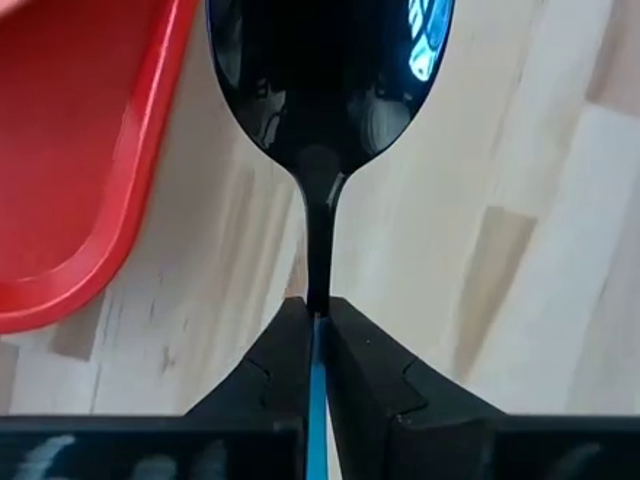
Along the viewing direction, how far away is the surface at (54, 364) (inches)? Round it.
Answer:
9 in
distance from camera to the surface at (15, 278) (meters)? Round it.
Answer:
0.21 m
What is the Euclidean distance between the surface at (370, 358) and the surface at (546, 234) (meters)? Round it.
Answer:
0.23 m
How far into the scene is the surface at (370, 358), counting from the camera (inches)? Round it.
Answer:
3 in
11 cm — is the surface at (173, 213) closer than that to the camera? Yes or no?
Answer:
No
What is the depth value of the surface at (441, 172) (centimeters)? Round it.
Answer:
26 cm
